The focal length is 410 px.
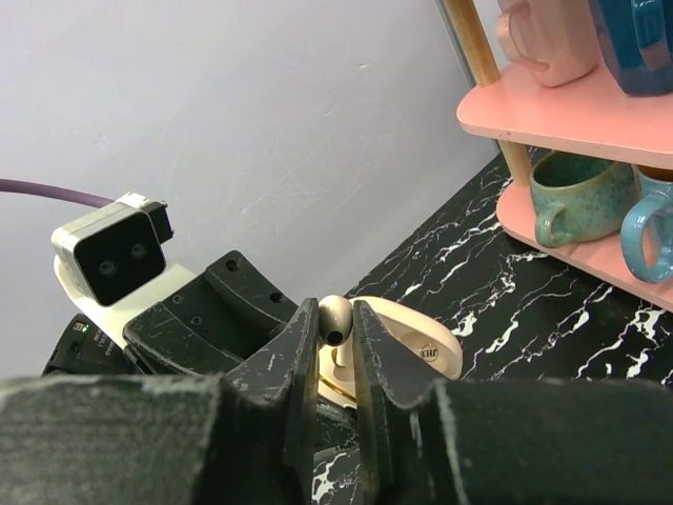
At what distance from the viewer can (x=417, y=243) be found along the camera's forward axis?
0.707m

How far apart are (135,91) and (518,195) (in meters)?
0.555

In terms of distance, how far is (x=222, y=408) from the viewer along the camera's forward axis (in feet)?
0.131

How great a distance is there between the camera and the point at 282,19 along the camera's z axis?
23.39 inches

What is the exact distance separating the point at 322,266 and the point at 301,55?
341mm

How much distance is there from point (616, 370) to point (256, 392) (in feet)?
1.385

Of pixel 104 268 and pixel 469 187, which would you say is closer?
pixel 104 268

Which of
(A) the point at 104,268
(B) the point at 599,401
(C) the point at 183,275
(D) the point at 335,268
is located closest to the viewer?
(B) the point at 599,401

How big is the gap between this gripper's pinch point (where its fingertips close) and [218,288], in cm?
9.6

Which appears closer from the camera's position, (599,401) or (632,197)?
(599,401)

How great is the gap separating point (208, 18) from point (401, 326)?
0.569 metres

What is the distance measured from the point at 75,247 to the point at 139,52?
455 mm

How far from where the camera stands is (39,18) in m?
0.482

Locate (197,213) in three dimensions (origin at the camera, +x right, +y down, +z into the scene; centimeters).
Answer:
(-21.4, -6.6, 61.5)

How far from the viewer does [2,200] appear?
511 millimetres

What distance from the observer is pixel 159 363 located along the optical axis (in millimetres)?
185

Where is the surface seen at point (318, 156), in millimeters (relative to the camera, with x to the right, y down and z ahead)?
(-37, -164, 673)

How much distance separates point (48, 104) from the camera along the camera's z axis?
19.95 inches

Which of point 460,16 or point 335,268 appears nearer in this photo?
point 460,16

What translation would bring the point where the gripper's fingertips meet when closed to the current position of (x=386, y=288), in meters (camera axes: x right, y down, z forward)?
(0.075, 0.032, 0.512)

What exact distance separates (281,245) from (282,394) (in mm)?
623

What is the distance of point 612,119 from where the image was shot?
342 mm

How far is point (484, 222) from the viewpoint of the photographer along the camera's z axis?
65.4cm

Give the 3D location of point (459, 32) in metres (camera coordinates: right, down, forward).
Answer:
(0.146, -0.278, 0.505)

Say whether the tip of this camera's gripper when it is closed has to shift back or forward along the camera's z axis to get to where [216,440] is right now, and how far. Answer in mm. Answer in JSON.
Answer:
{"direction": "back", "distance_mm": 108}

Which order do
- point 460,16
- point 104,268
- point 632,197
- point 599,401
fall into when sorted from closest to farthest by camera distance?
point 599,401, point 104,268, point 632,197, point 460,16

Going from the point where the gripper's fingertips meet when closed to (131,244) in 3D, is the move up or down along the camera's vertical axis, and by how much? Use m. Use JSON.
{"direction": "up", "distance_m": 0.026}
